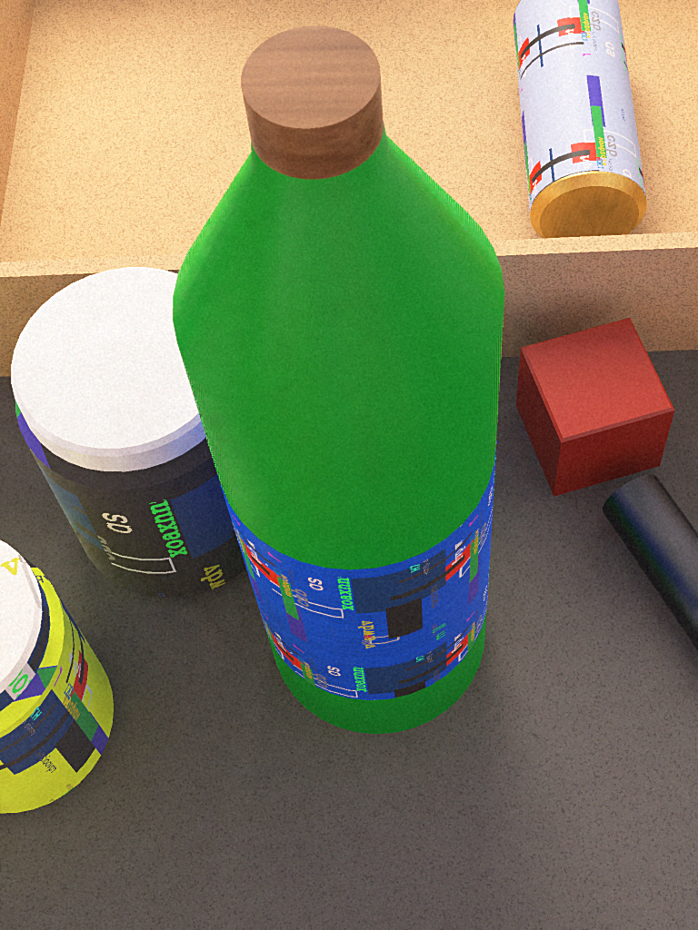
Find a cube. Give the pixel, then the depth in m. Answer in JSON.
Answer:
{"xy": [593, 406], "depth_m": 0.551}

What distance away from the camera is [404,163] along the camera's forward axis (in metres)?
0.320

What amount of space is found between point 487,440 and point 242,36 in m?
0.419

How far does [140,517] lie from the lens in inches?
19.85

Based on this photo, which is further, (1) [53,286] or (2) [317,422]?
(1) [53,286]

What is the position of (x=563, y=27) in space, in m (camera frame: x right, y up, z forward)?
(0.102, 0.208, 0.646)

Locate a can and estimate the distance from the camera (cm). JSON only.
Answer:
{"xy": [577, 119], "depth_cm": 61.7}

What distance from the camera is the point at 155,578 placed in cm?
55.3

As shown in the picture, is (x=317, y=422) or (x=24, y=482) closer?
(x=317, y=422)

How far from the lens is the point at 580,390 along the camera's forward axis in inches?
21.87

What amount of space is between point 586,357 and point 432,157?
0.170 m

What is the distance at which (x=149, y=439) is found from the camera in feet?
1.548

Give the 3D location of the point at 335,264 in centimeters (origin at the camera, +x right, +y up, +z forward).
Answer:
(-0.3, 4.6, 31.3)

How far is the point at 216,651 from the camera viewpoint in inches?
22.13

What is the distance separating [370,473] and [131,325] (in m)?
0.173

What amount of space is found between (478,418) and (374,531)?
0.045 metres

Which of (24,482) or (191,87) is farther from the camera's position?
(191,87)

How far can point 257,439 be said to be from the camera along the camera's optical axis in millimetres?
349

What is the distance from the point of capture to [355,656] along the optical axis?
1.534ft
